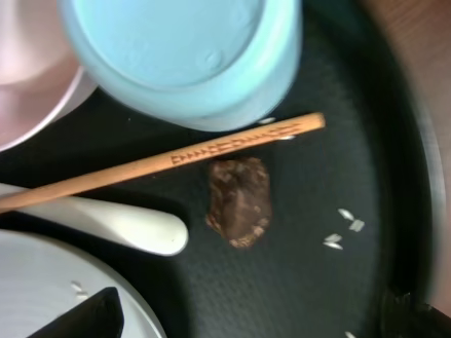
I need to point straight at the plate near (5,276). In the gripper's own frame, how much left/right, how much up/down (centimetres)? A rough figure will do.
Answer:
14 cm to the left and 5 cm down
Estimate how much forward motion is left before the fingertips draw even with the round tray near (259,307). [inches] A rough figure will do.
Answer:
~3 in
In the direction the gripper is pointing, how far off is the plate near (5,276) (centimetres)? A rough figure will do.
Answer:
~7 cm
